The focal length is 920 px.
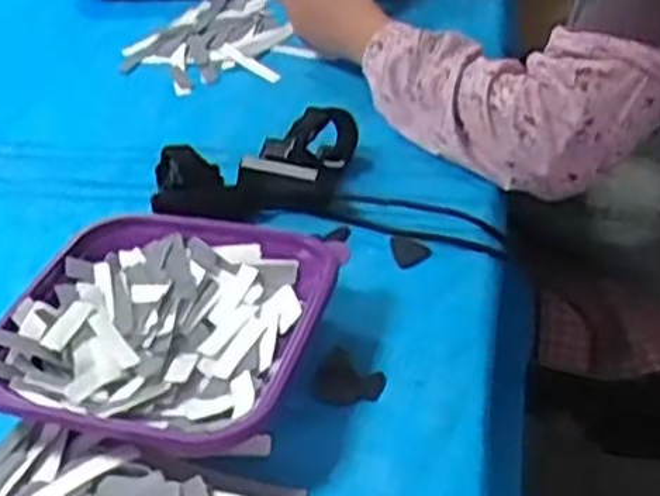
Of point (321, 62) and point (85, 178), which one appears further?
point (321, 62)

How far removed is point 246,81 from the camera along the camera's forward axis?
2.835ft

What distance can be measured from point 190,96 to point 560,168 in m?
0.358

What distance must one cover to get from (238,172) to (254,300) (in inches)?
6.01

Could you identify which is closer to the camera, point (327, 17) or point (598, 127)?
point (598, 127)

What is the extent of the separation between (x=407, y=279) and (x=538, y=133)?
0.161 metres

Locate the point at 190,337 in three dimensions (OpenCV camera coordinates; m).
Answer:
(-0.086, 0.055, 0.567)

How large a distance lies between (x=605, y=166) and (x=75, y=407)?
1.459 ft

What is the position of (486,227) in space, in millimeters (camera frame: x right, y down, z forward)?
(112, -15, 665)

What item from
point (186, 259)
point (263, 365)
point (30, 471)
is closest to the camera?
point (30, 471)

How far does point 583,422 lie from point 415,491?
0.474 m

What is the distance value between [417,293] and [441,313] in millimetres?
23

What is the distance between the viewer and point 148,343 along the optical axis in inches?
21.94

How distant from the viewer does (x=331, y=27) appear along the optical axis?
89.2 cm

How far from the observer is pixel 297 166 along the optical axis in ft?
2.227

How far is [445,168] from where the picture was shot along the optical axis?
731mm

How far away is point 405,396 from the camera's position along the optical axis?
1.769 feet

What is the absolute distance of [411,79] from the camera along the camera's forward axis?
0.753 m

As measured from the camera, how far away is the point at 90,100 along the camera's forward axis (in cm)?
88.6

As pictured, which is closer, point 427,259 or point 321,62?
point 427,259

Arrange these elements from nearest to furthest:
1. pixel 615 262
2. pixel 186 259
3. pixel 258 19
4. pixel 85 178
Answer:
1. pixel 186 259
2. pixel 85 178
3. pixel 615 262
4. pixel 258 19

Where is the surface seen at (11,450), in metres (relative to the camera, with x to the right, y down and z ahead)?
(-0.177, 0.112, 0.506)

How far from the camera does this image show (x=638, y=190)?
2.789 ft
